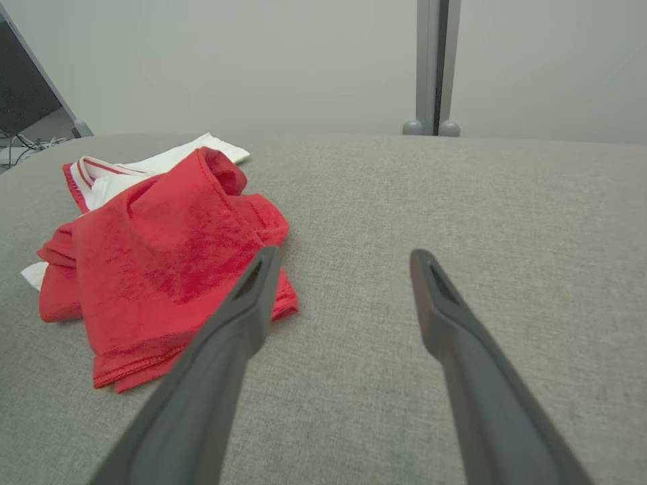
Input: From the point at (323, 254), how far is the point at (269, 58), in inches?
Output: 21.4
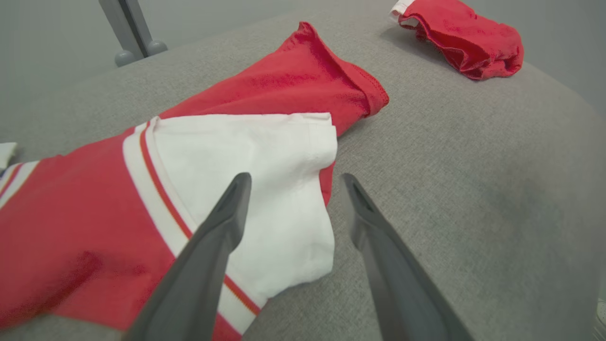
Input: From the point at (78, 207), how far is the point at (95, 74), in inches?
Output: 19.4
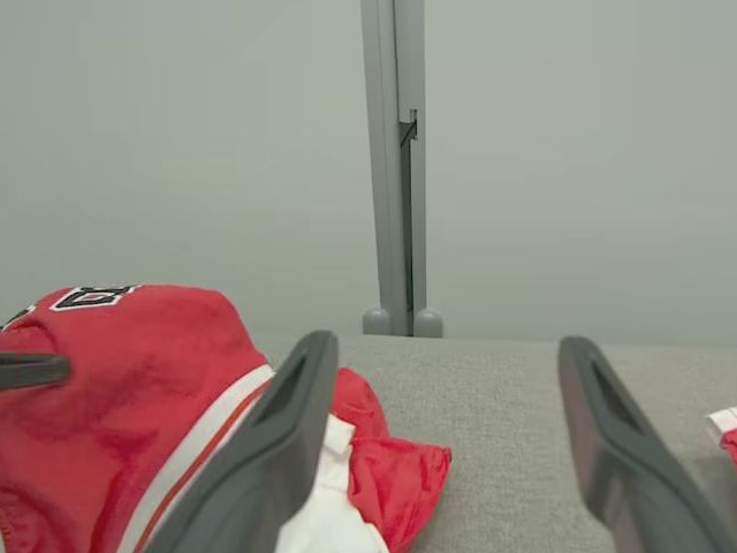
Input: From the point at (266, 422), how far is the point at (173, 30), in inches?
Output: 26.7
